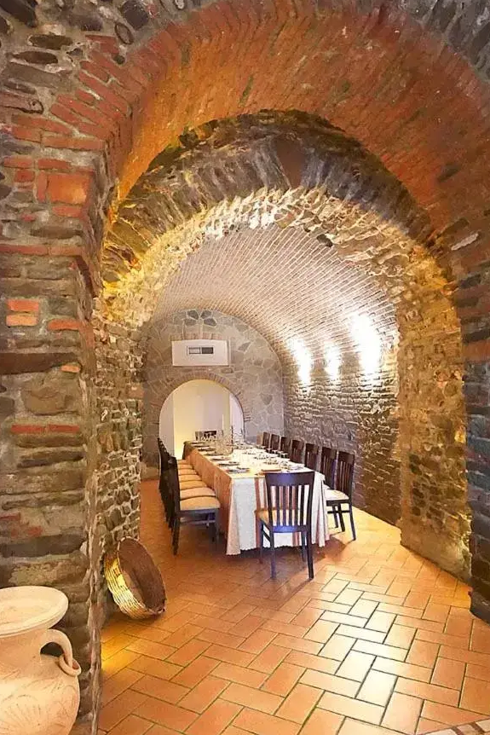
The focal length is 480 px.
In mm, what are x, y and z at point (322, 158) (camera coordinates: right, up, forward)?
(621, 1681, 3986)

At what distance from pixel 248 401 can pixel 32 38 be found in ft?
29.5

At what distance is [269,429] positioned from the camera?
425 inches

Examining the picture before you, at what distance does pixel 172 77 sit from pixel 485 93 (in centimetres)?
168

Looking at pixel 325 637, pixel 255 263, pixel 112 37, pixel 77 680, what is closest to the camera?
pixel 77 680

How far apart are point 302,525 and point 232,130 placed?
10.4 feet

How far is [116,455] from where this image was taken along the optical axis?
11.9ft

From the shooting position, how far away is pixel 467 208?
3.20m

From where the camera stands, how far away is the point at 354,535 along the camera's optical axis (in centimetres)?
506

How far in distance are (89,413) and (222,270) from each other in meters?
5.36

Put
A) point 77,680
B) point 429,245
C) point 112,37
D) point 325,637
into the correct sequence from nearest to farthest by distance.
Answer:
1. point 77,680
2. point 112,37
3. point 325,637
4. point 429,245

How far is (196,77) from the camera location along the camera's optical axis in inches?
99.8

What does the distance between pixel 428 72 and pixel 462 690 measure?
3.22 m

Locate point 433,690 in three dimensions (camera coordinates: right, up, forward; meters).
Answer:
(0.93, -1.60, 2.32)

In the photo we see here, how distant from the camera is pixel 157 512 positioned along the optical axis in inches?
262

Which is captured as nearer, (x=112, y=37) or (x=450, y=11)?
(x=112, y=37)

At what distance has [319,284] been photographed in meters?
6.27

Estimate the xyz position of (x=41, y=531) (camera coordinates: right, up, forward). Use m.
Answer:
(-0.80, -0.64, 1.81)

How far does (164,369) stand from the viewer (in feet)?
33.5

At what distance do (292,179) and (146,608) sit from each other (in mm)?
3371

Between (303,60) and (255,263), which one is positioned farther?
(255,263)

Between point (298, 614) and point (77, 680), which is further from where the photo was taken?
point (298, 614)

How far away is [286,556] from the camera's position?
454 cm
